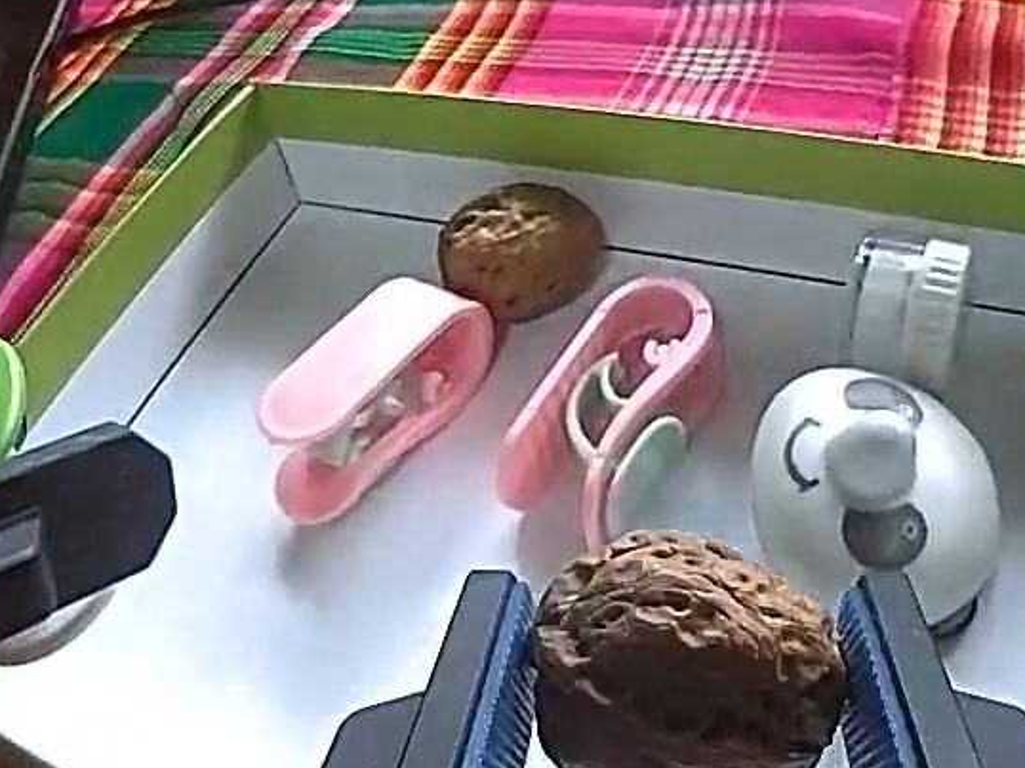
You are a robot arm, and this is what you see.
If the camera's near clipping plane were pushed steadily outward, which of the small white cylinder seen at x=915, y=288 or the brown walnut seen at x=690, y=702 would get clipped first?
A: the brown walnut
B: the small white cylinder
A
If the pink-and-white clip seen at x=620, y=414 were moved halfway toward the small white cylinder seen at x=915, y=288, would it then be right of the small white cylinder seen at x=915, y=288 in the camera's view?
A: no
B: yes
A
From the camera's view, to catch the brown walnut seen at x=690, y=702 before it topples sideways into the small white cylinder seen at x=915, y=288, put the support on its left or right side?
A: right
B: left
A
Within the frame, could more equal-width items be lined up side by side to the right of the brown walnut seen at x=690, y=702 than to its left?
A: no
B: yes
A
Lowering the maximum range of a depth filter until one of the brown walnut seen at x=690, y=702 or the small white cylinder seen at x=915, y=288 is dropped, which goes first?
A: the small white cylinder
B: the brown walnut
A
To tow the pink clip seen at x=378, y=397 farther from the pink-and-white clip seen at x=620, y=414, which way should the robot drag it, right or left?
A: left
B: right
A
